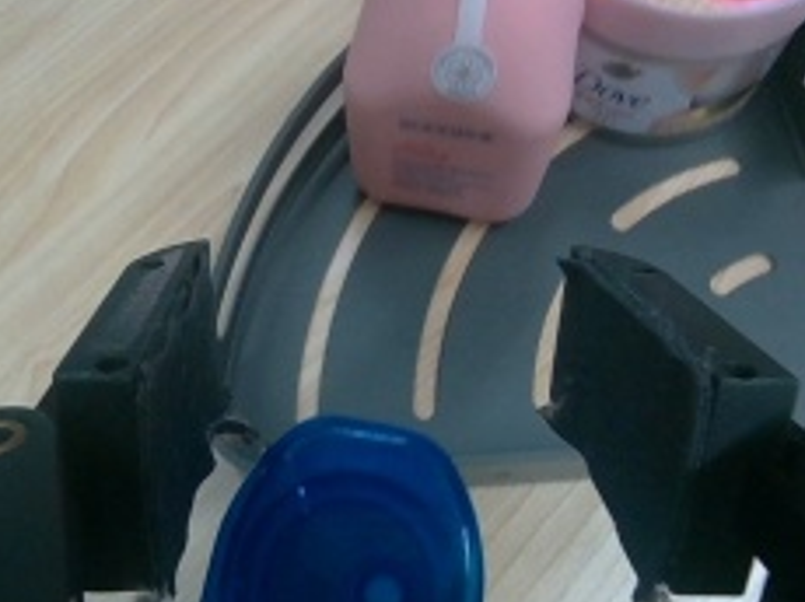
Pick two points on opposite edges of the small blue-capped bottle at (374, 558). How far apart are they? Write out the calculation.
True size ≈ 3.1 cm
Endpoints: (211, 558), (481, 558)
Apparent size = 481 − 211 = 270 px
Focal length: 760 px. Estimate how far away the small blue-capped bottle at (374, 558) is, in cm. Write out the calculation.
Depth = focal length × true size / apparent size = 760 × 3.1 / 270 = 8.7 cm
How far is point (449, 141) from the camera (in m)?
0.236
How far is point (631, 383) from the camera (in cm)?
9.0
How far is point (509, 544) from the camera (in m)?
0.240
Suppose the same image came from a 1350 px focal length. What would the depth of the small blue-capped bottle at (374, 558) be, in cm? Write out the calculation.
Depth = focal length × true size / apparent size = 1350 × 3.1 / 270 = 15.5 cm
